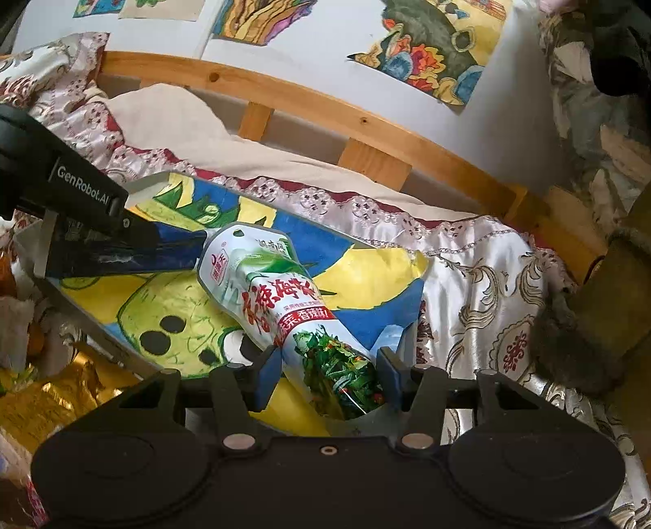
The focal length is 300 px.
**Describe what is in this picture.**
A black robot gripper is positioned over a colourful tray holding a white and green packet, on a bed with a shiny patterned cover and a wooden headboard, with pictures on the wall behind.

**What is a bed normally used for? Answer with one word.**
Sleeping

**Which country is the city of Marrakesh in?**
Morocco

**What distance is pixel <374, 250> from the camera at?**
345 millimetres from the camera.

**Need the closer of the cream pillow at <175, 117> and the painted board at <358, 321> to the camera.**
The painted board is the nearer one.

**What distance is the wooden headboard at <366, 126> from the camera at?**
The camera is 461 millimetres from the wooden headboard at <366, 126>.

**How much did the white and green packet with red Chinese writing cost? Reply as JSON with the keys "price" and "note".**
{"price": null, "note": "The photo doesn't show what the packet cost, so I can't tell."}

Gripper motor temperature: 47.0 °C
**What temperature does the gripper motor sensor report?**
47.0 °C

